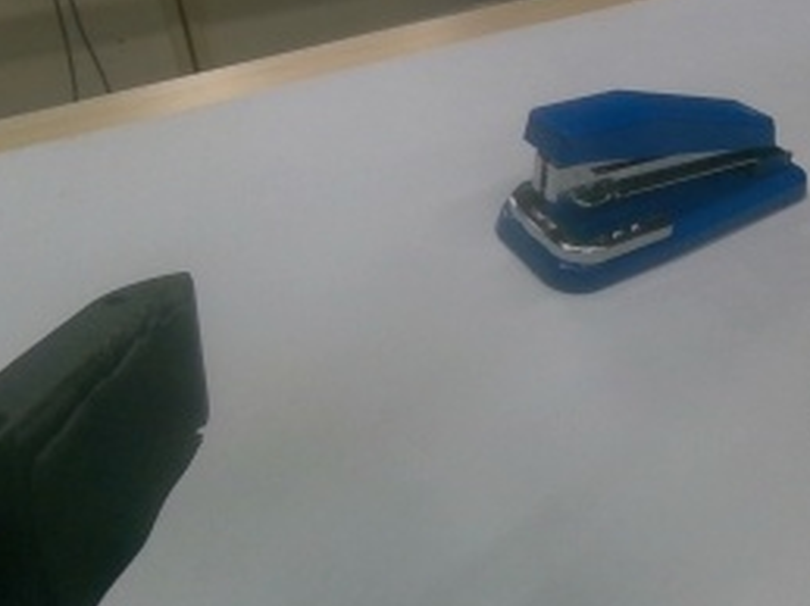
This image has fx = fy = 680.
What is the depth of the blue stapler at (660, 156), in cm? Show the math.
Real span ≈ 11.6 cm
Endpoints: (498, 231), (757, 113)
Apparent span = √((757 − 498)² + (231 − 113)²) = 285 px
Distance = focal length × real span ÷ apparent span = 680 × 11.6 ÷ 285 = 27.7 cm
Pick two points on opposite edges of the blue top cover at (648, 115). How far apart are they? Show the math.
Real span ≈ 2.3 cm
Endpoints: (646, 94), (652, 153)
Apparent span = √((652 − 646)² + (153 − 94)²) = 59 px
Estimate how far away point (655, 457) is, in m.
0.194
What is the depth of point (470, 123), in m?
0.355
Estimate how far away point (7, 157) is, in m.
0.335
